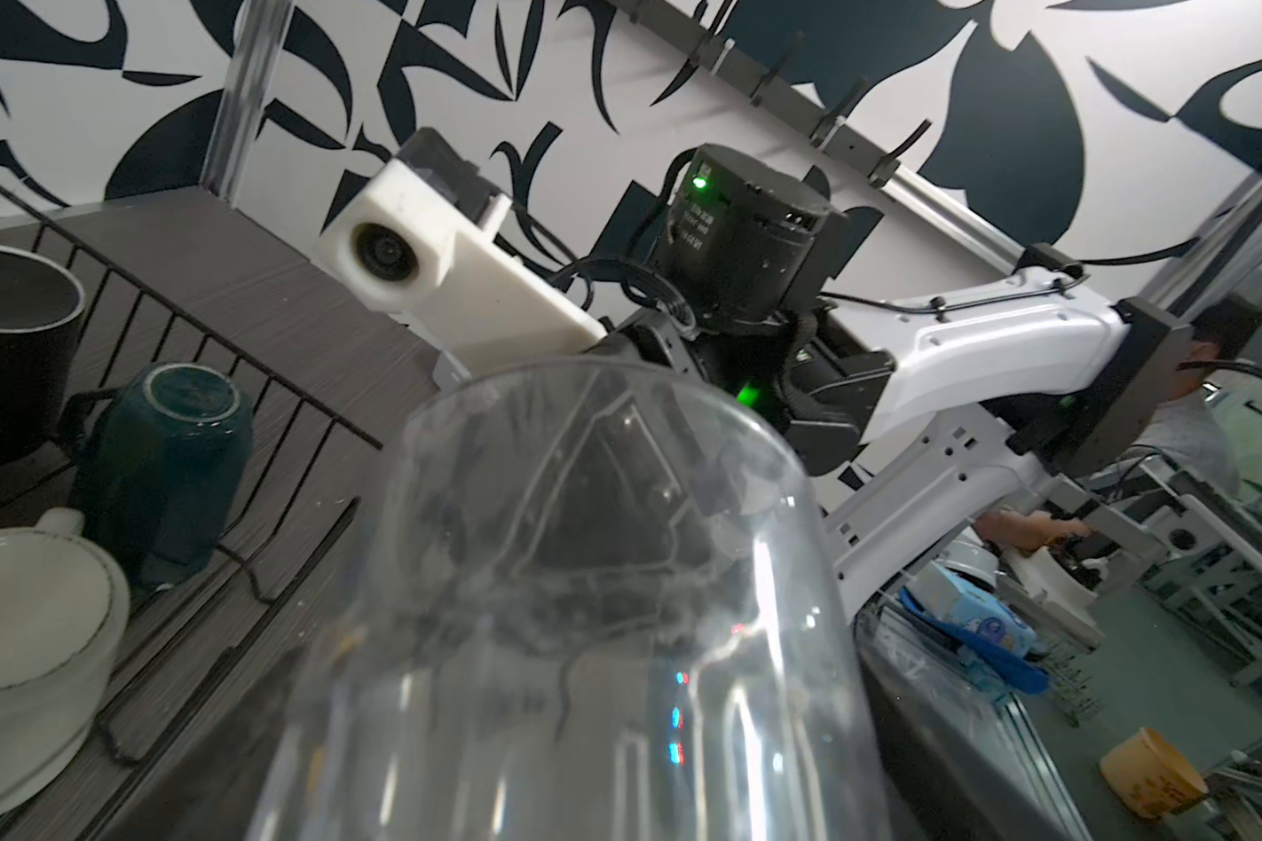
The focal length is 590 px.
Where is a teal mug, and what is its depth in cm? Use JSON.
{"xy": [172, 460], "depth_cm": 31.3}
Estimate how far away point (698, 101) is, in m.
0.673
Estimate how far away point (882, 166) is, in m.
0.626
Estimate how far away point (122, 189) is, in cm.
68.4
